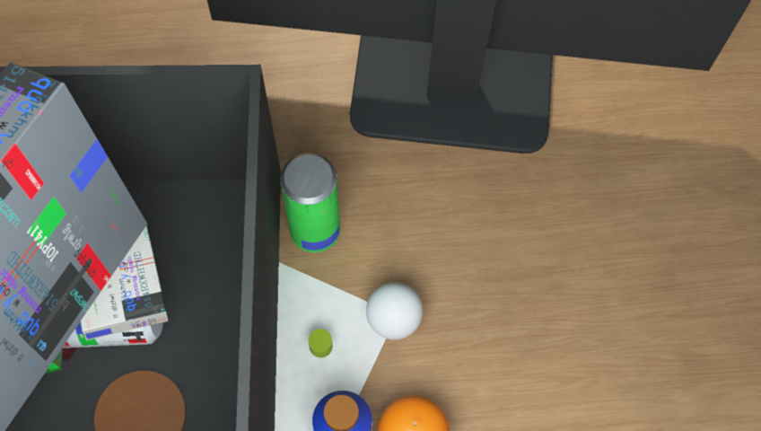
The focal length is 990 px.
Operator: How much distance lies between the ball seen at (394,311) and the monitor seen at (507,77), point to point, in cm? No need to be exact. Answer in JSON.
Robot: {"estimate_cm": 32}
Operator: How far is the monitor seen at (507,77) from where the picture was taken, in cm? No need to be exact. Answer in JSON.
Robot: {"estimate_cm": 111}
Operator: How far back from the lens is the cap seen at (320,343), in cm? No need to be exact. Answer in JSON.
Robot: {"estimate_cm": 97}
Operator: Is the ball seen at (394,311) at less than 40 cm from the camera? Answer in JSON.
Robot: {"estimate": false}
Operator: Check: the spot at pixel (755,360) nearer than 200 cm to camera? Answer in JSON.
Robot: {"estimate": true}
